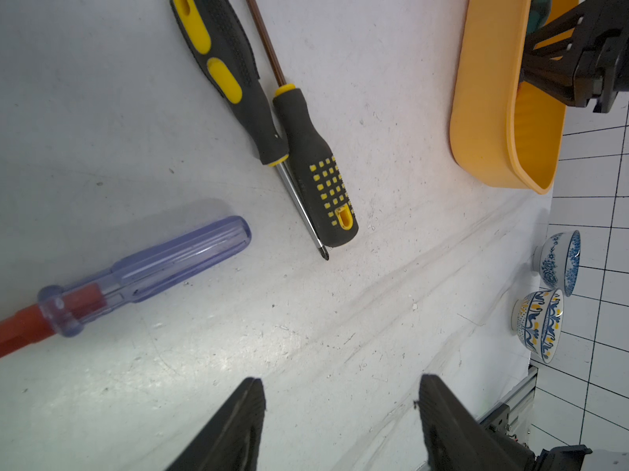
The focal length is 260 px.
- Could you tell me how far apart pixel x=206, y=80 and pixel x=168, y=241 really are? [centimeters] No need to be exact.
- Roughly 8 centimeters.
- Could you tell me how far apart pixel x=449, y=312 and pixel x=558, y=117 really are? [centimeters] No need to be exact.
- Roughly 26 centimeters.
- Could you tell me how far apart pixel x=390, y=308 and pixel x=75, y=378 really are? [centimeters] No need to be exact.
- Roughly 22 centimeters.
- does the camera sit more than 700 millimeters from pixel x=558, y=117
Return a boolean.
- False
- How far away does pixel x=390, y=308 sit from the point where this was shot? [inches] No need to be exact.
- Roughly 10 inches.
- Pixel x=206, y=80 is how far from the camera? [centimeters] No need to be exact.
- Roughly 14 centimeters.
